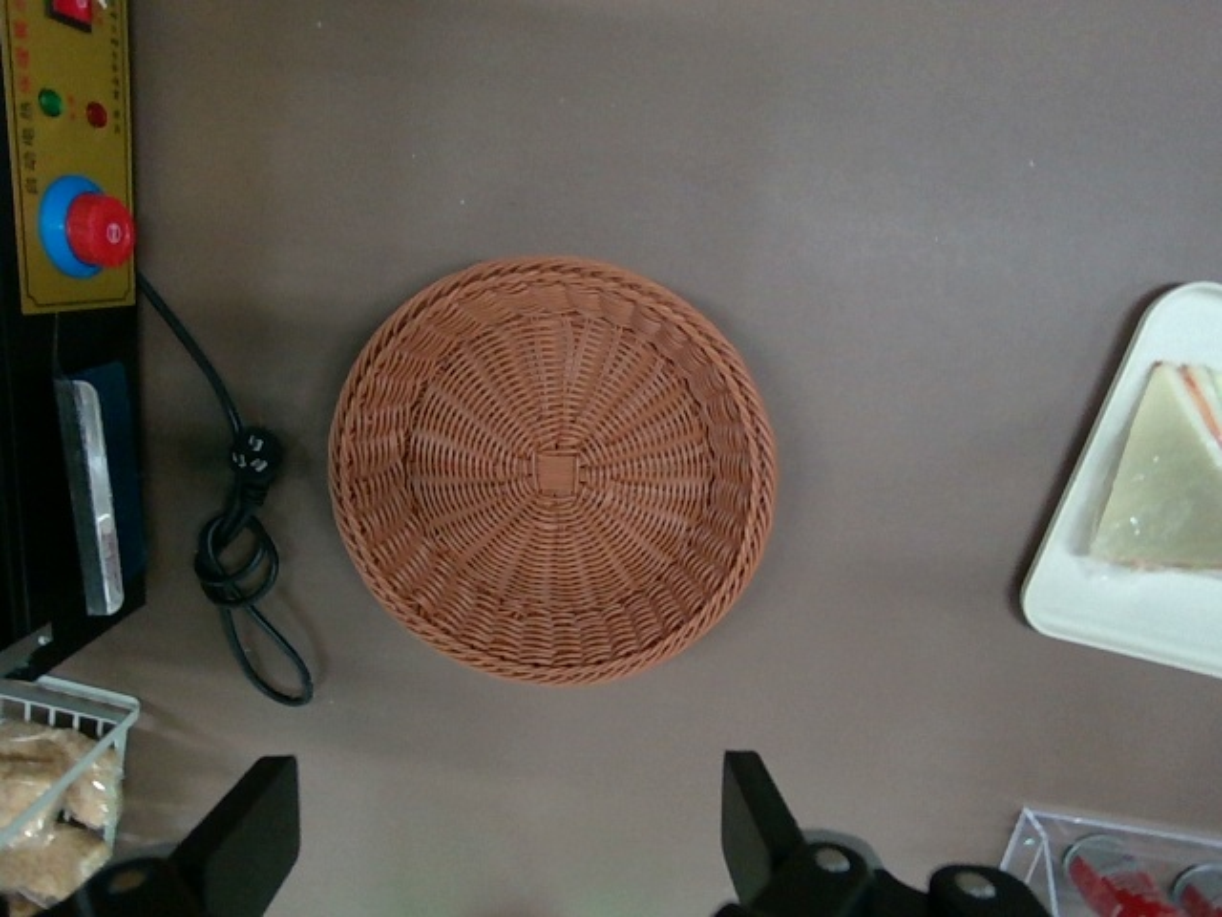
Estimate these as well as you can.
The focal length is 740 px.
The basket at (554, 453) is roughly 29cm across.
Looking through the camera, the basket at (554, 453) is about 52cm away.
